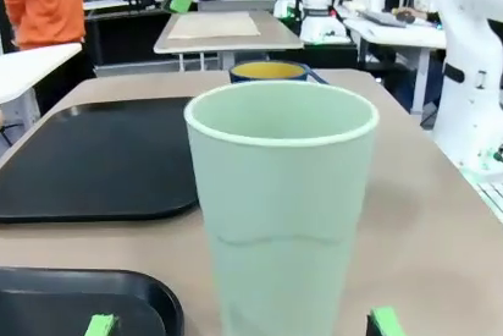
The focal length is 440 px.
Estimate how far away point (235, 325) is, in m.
0.23
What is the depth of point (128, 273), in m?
0.32
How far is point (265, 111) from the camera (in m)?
0.24
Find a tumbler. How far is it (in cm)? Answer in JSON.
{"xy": [281, 225], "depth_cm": 18.1}
